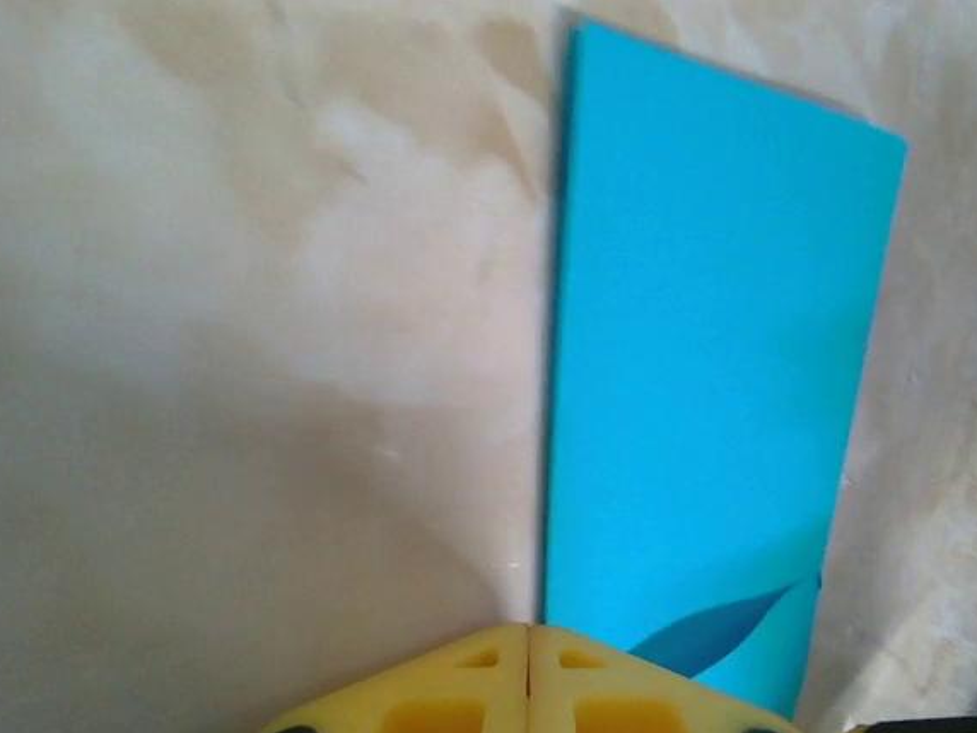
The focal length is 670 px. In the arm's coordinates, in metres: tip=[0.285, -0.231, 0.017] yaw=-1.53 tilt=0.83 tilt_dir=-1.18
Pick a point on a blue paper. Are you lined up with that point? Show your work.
Blue paper: at (726, 212)
Spot straight below the gripper: (508, 648)
Gap right in the image ≈ 0.046 m
Gap up in the image ≈ 0.063 m
Image right, in the arm's axes = (cos(yaw), sin(yaw)) = (cos(-1.53), sin(-1.53)) = (0.041, -0.999)
Image up, in the arm's axes = (-sin(yaw), cos(yaw)) = (0.999, 0.041)
Move = gap right × image right + gap up × image up = 0.046 × (0.041, -0.999) + 0.063 × (0.999, 0.041) = (0.065, -0.043) m
Goal = tip + move = (0.285, -0.231) + (0.065, -0.043) = (0.350, -0.274) m
Distance to move = √(0.065² + (-0.043)²) = 0.078 m
Lined up (within 0.02 m)? 0.078 ≥ 0.02, so no
